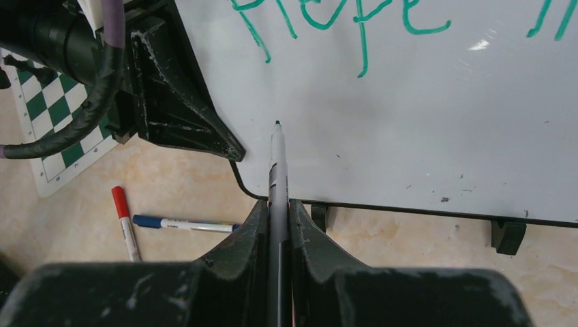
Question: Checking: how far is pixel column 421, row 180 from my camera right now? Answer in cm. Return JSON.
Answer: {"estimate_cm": 23.0}

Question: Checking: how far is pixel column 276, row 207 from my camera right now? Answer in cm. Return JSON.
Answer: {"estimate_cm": 12.5}

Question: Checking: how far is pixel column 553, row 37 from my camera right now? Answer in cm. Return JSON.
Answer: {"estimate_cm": 14.8}

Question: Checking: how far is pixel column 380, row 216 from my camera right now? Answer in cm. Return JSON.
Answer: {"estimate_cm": 27.9}

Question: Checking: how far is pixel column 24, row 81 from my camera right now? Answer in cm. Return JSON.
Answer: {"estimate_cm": 47.2}

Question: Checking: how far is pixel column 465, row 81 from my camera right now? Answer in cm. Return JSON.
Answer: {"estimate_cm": 17.3}

